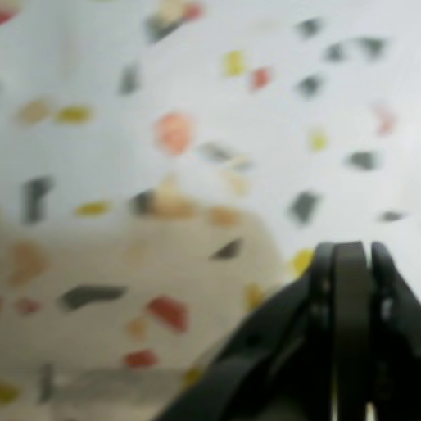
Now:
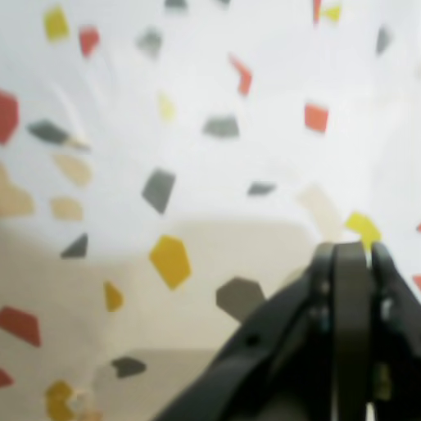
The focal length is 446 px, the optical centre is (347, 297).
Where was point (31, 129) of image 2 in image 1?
[203, 147]
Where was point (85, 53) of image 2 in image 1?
[257, 90]
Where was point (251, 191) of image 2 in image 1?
[384, 217]
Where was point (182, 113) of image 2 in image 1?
[332, 146]
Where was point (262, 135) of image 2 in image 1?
[397, 171]
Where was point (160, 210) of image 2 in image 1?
[303, 226]
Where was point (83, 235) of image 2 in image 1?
[235, 241]
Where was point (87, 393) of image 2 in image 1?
hidden
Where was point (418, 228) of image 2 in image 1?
out of view
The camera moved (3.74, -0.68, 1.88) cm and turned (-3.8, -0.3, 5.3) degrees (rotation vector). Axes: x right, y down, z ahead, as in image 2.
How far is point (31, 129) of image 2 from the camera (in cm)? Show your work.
Match in image 1: (203, 147)
Lens distortion: small
With the camera's turn undone = (203, 147) rotated by (3.8, 0.3, -5.3) degrees = (187, 128)
Parallax in x = 187 - 31 = 156 px
Pixels from centre = 187 - 347 = -160 px
Depth = (focal length * move right - pixels from centre * move ahead) / parallax = (446 * 3.74 - (-160) * 1.88) / 156 = (1668.04 - (-300.8)) / 156 = 1968.84 / 156 = 12.6 cm
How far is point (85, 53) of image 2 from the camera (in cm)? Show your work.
Match in image 1: (257, 90)
Lens distortion: small
With the camera's turn undone = (257, 90) rotated by (3.8, 0.3, -5.3) degrees = (236, 63)
Parallax in x = 236 - 85 = 151 px
Pixels from centre = 236 - 347 = -111 px
Depth = (focal length * move right - pixels from centre * move ahead) / parallax = (446 * 3.74 - (-111) * 1.88) / 151 = (1668.04 - (-208.68)) / 151 = 1876.72 / 151 = 12.4 cm
